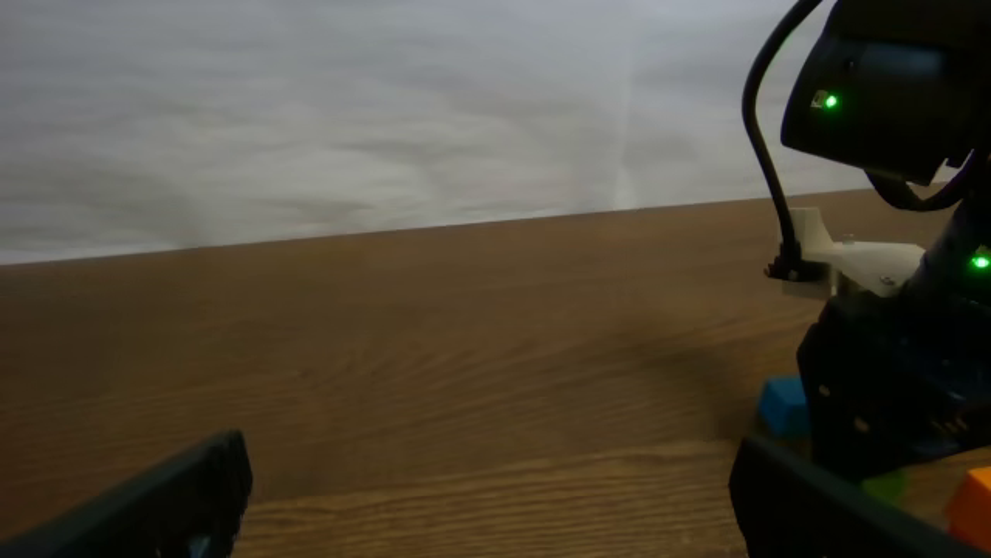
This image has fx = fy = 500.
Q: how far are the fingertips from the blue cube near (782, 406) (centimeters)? Distance is 29.2 cm.
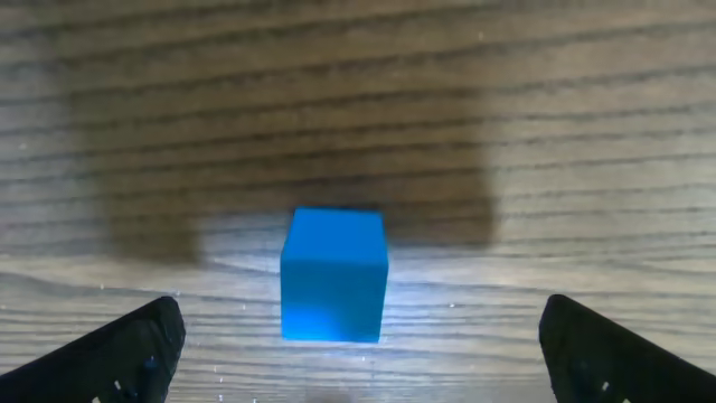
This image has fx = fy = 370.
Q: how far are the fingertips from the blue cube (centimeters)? Distance is 1.8 cm.
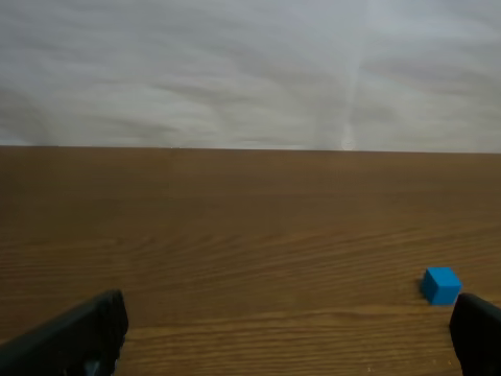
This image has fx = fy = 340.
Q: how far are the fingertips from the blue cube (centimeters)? Distance is 28.8 cm.
